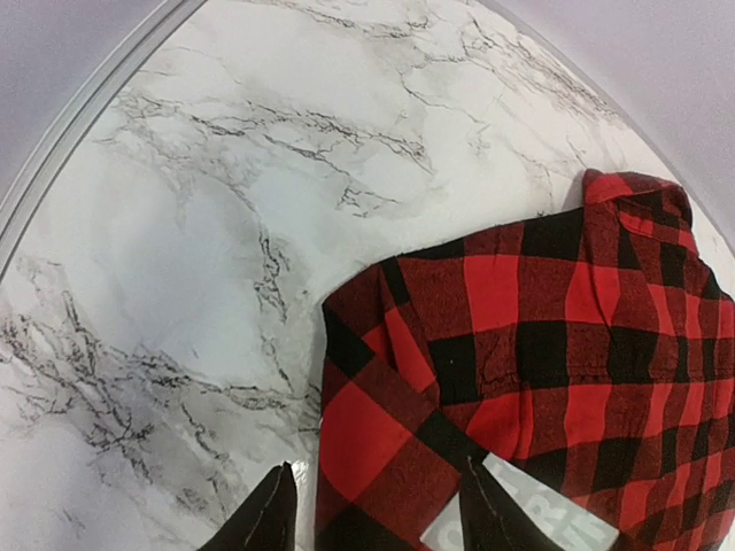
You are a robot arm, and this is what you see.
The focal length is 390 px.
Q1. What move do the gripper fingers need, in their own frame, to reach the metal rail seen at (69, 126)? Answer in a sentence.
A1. Getting the fingertips onto the metal rail seen at (69, 126) requires moving 16.5 cm left, 10.0 cm up and 11.0 cm forward.

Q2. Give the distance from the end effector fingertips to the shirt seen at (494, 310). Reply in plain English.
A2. Straight-line range from the fingertips to the shirt seen at (494, 310): 12.6 cm.

